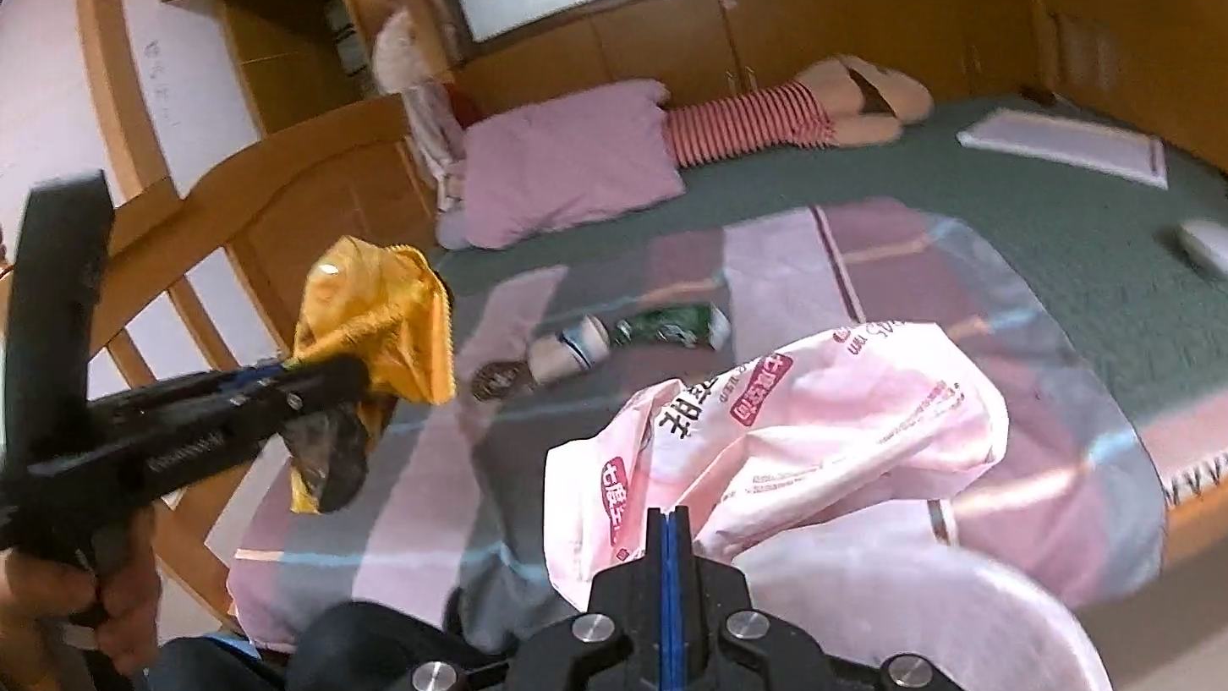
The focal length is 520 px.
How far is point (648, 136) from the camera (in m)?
1.090
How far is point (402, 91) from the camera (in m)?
1.073
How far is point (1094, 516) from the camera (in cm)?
28.2
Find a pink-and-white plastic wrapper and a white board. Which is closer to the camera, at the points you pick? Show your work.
Pink-and-white plastic wrapper: at (759, 447), depth ≈ 14.5 cm
White board: at (1022, 127), depth ≈ 95.3 cm
Comparison: 14.5 < 95.3
Answer: pink-and-white plastic wrapper
